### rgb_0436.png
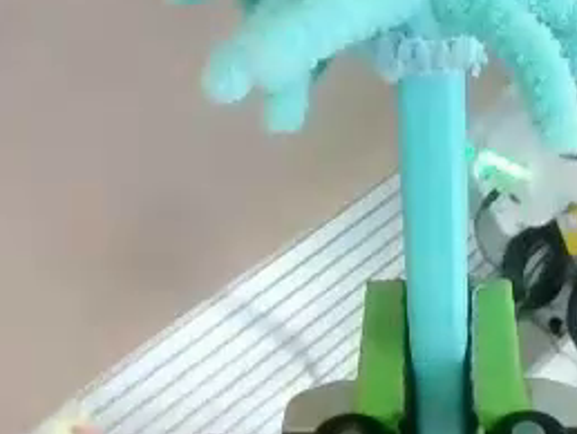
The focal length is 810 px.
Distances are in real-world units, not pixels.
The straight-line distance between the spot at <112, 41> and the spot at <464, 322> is 59.2 centimeters.
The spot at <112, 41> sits 66.2 centimeters from the camera.
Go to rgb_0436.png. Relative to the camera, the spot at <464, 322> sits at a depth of 12.0 centimeters.
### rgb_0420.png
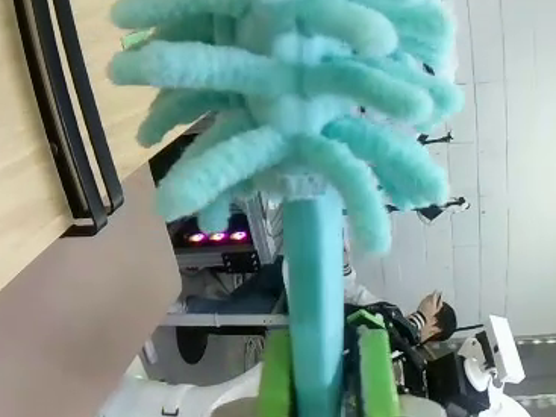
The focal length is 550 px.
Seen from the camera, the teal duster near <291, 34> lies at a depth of 9.3 centimeters.
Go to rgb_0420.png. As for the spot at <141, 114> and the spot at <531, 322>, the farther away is the spot at <531, 322>.
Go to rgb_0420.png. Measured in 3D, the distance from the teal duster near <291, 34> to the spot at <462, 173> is 350.2 centimeters.
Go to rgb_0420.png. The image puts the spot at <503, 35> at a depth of 290.2 centimeters.
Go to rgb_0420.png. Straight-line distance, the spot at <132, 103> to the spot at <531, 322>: 409.6 centimeters.
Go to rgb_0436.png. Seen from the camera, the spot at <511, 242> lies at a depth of 122.9 centimeters.
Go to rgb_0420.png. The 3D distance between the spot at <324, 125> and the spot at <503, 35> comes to 324.0 centimeters.
